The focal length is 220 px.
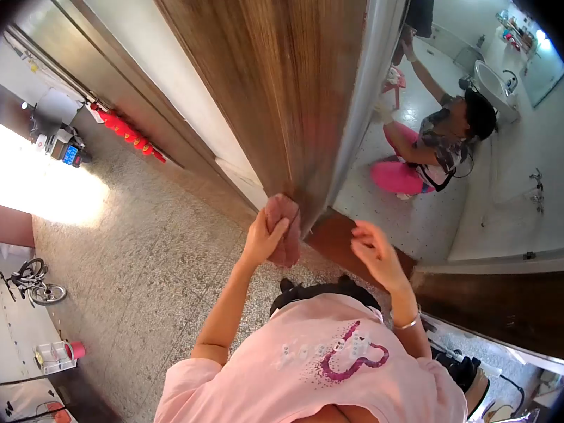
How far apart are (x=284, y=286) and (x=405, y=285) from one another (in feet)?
3.882

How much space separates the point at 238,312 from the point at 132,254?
1.744 meters

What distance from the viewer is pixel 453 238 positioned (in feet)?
4.342

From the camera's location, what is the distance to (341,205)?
1517 mm

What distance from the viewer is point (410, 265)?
1.352 m

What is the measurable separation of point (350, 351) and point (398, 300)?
6.01 inches

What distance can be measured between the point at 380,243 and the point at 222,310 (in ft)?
1.067

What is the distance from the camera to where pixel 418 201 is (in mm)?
1486

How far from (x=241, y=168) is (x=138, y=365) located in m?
2.175

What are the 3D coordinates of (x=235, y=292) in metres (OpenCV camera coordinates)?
(-0.090, 0.157, 0.396)

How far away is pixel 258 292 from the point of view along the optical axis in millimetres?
1434

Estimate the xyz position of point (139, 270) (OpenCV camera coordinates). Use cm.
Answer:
(-124.2, 49.5, 154.6)

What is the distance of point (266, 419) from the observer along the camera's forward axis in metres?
0.140

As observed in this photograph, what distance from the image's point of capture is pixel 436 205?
4.697 feet

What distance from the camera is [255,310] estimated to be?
140.6 cm

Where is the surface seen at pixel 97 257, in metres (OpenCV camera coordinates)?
(-1.989, 0.466, 1.682)

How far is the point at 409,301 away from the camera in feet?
1.028

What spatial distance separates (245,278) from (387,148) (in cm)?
168.4
